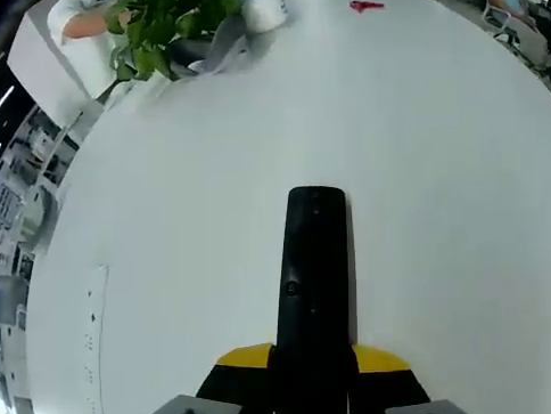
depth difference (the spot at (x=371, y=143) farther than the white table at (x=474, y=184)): 1.9 in
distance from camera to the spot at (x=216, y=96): 12.3 in
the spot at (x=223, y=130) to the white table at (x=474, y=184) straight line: 9.7 in
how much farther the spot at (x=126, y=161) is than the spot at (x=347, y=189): 6.6 in
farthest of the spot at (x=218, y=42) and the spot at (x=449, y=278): the spot at (x=218, y=42)
